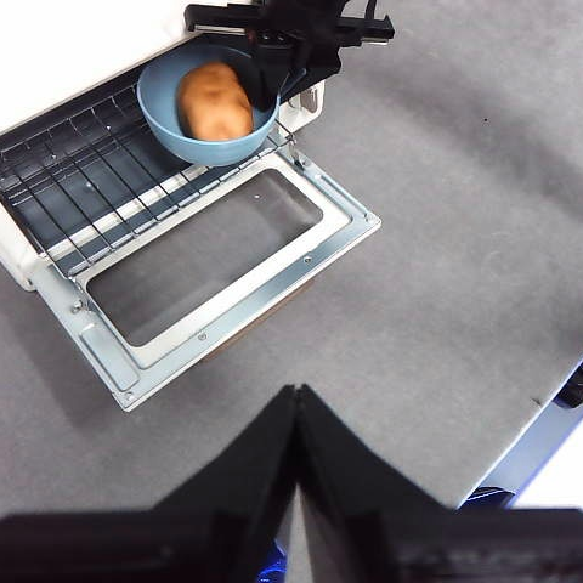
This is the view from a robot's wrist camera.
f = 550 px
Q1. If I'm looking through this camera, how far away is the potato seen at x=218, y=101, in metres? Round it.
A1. about 0.47 metres

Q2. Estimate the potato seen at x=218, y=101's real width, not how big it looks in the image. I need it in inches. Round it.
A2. about 2 inches

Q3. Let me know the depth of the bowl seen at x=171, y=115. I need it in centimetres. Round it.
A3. about 49 centimetres

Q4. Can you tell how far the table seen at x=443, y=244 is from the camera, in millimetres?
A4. about 579 millimetres

